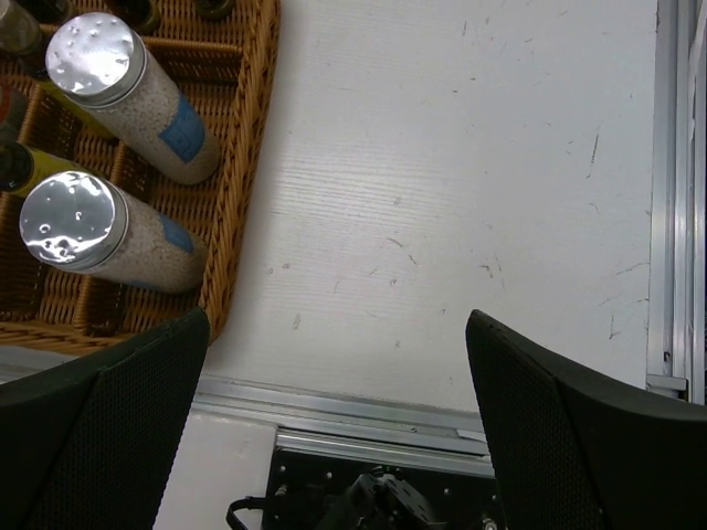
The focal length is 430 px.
Prompt: Give me the direct distance from the yellow-labelled bottle at (25, 166) to the wicker tray at (219, 61). Use centimetres. Format: JSON
Response: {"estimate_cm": 17.8}

Prompt: I'd like to know the width of the cap at (74, 214). Use centimetres. Format: JSON
Response: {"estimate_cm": 5.8}

Prompt: What's the distance from my viewpoint to the wicker tray (centimetres)? Format: JSON
Response: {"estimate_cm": 38.2}

